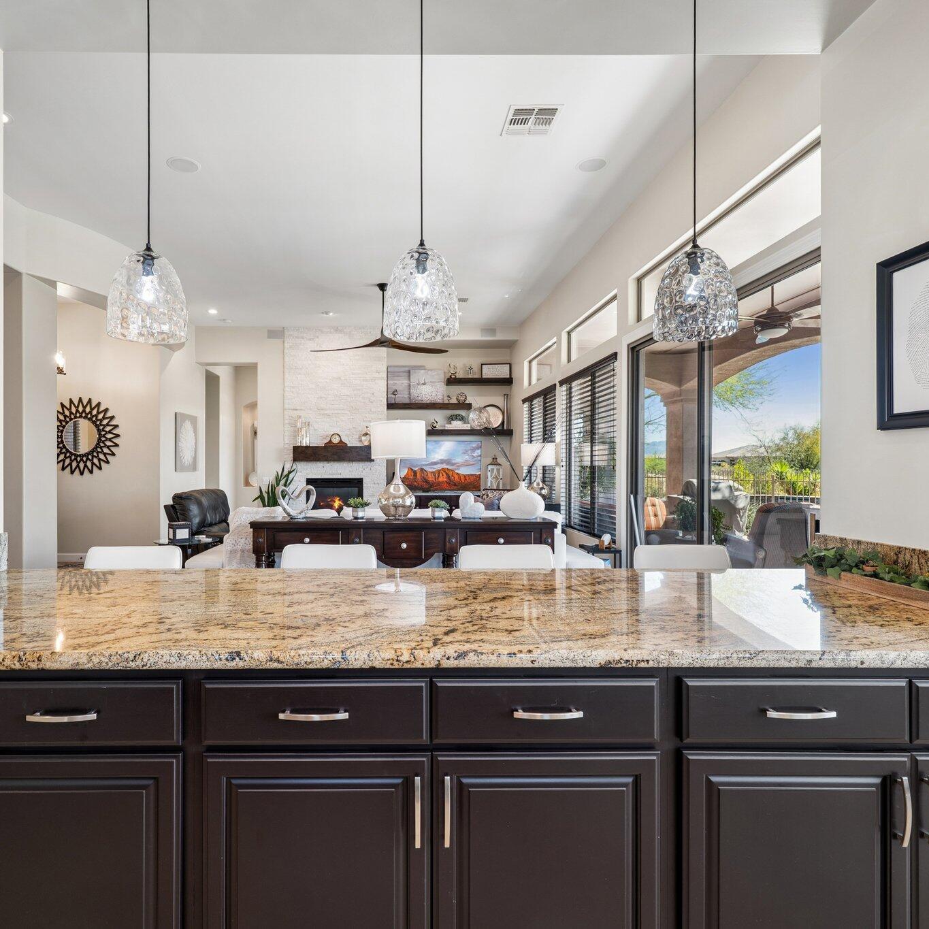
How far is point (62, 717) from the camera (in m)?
1.282
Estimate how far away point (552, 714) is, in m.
1.282
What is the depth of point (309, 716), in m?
1.282
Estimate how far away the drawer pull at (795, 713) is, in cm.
128.0
